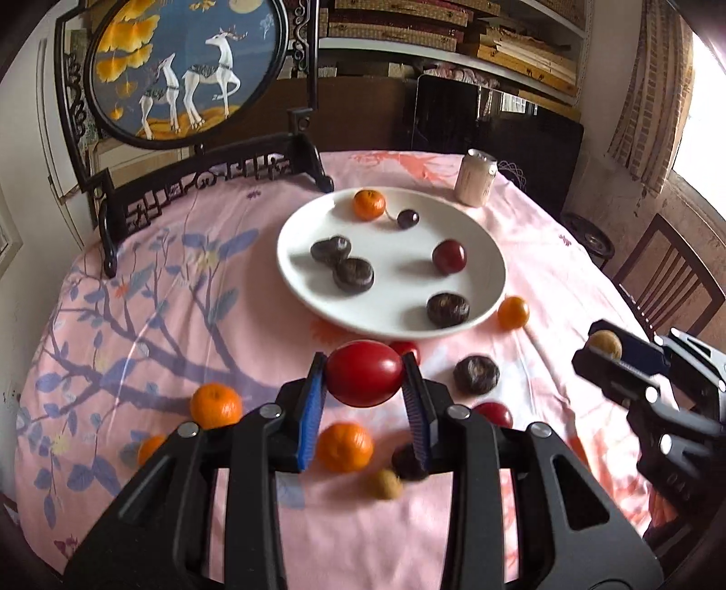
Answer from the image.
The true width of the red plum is 32 mm.
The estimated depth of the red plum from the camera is 105 mm.
